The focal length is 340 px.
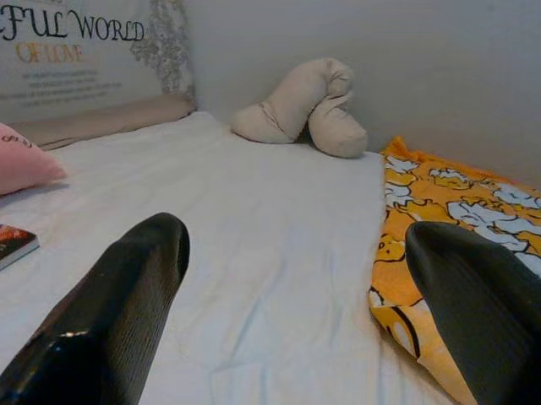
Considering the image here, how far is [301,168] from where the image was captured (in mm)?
942

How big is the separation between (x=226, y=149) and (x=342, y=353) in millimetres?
735

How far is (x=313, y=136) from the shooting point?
44.46 inches

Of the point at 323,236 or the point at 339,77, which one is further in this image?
the point at 339,77

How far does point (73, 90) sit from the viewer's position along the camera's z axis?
35.45 inches

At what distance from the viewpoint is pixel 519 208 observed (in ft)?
2.812

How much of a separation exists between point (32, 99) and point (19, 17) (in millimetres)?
174

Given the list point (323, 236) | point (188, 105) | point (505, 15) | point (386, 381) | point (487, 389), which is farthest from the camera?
point (188, 105)

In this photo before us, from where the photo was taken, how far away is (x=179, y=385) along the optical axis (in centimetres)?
32.1

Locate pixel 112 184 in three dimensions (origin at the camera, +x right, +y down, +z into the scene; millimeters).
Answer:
(-316, -33, 691)

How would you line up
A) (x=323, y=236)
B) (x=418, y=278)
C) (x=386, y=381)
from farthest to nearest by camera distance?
(x=323, y=236) → (x=386, y=381) → (x=418, y=278)

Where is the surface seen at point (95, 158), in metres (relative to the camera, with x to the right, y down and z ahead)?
(-0.413, -0.101, 0.813)

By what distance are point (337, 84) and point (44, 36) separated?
79.6cm

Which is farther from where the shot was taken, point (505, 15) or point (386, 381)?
point (505, 15)

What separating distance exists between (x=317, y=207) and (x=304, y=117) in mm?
503

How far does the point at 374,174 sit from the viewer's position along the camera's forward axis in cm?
98.4

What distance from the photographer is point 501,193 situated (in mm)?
946

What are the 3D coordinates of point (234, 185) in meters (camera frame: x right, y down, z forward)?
(-0.078, -0.034, 0.771)

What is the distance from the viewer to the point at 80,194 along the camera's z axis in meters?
0.633

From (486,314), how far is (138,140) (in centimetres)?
101.2

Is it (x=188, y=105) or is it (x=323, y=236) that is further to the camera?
(x=188, y=105)

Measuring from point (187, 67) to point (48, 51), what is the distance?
58.3 cm

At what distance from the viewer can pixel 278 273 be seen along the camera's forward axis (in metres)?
0.493
